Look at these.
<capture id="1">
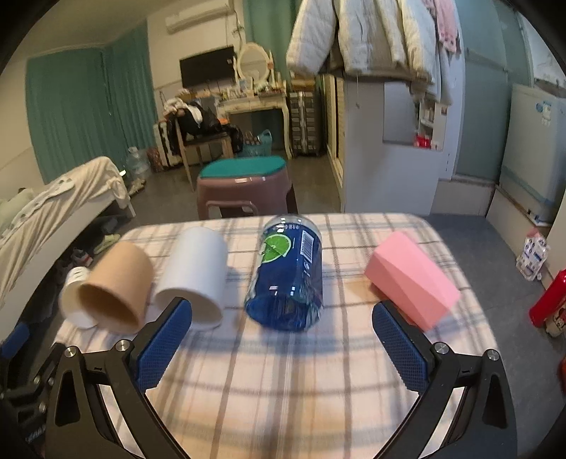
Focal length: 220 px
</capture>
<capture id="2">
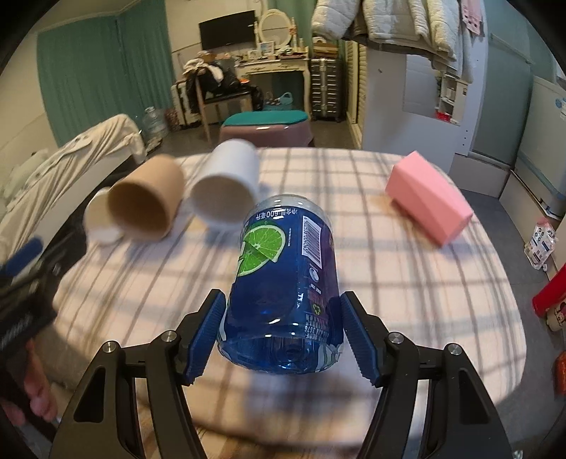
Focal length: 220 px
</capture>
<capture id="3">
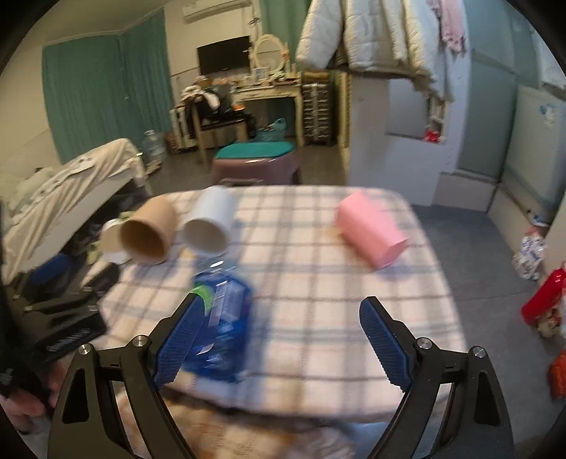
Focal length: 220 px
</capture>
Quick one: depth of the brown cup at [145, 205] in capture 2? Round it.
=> approx. 26 cm
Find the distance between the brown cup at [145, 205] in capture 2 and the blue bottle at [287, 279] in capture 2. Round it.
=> approx. 26 cm
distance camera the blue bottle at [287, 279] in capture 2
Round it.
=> approx. 10 cm
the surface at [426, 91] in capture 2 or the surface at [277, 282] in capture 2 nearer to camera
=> the surface at [277, 282] in capture 2
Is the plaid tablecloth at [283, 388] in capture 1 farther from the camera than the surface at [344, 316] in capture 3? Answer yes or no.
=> no
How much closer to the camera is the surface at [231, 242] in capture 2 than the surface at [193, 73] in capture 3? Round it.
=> 194 cm
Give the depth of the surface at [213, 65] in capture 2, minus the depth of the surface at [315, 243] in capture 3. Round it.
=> 111 cm
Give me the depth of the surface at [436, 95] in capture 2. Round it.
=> approx. 122 cm
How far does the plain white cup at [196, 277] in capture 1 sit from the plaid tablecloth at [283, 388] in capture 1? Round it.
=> approx. 12 cm
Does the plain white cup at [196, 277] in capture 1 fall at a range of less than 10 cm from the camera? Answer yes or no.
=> no
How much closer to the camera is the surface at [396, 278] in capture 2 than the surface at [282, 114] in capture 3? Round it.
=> 207 cm
